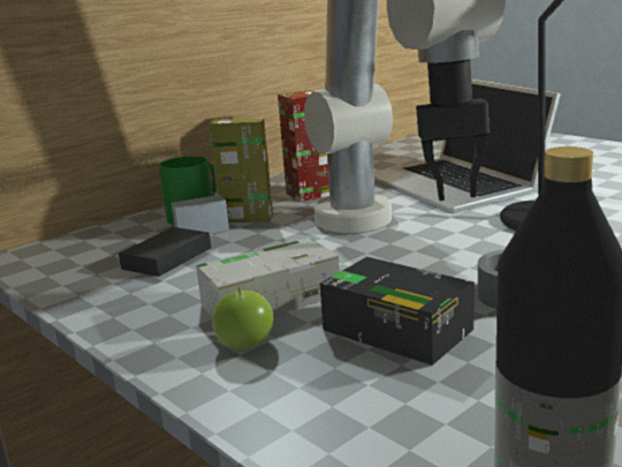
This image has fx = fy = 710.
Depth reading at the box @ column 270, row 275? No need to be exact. 37 inches or so.
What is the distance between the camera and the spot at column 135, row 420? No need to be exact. It's roughly 60 inches from the lens.
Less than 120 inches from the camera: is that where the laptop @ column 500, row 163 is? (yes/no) yes
